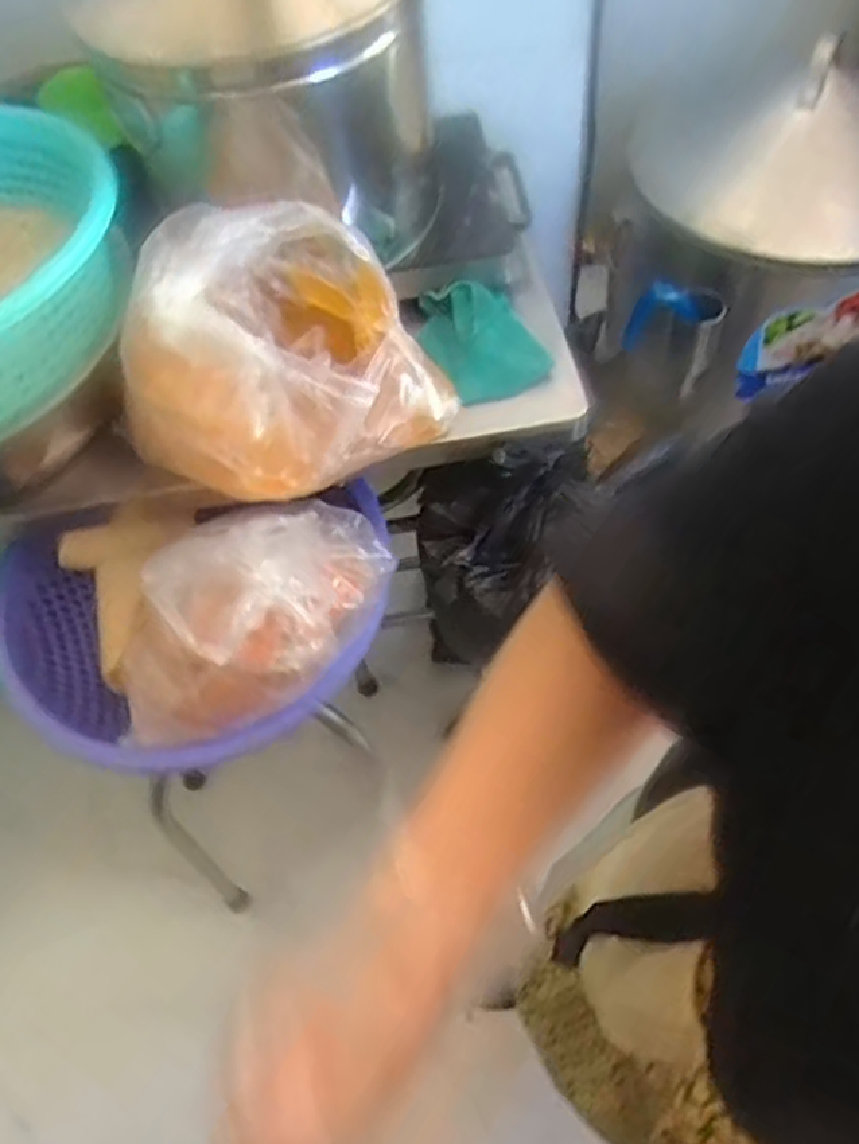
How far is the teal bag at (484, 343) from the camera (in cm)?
92.2
